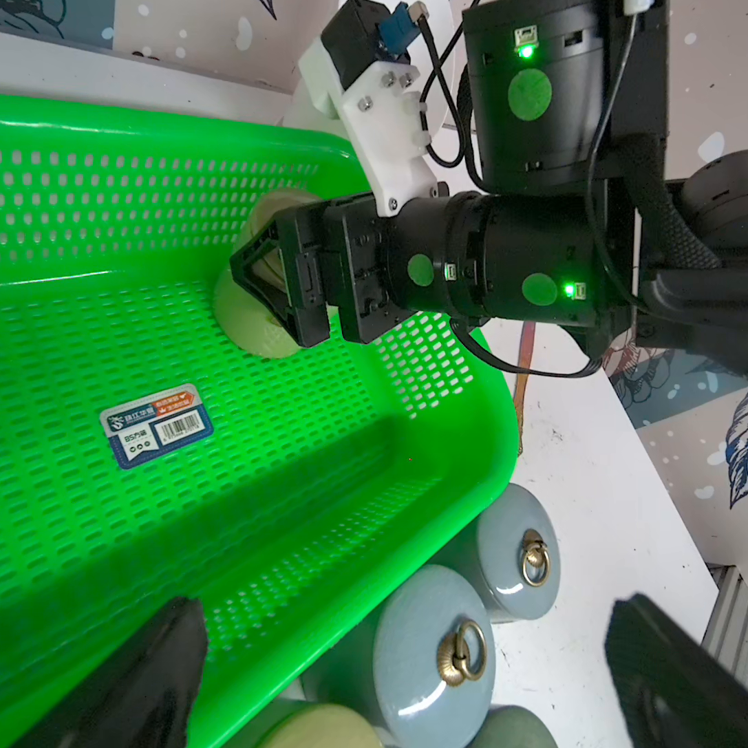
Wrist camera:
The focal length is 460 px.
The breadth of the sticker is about 35 mm.
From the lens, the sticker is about 282 mm away.
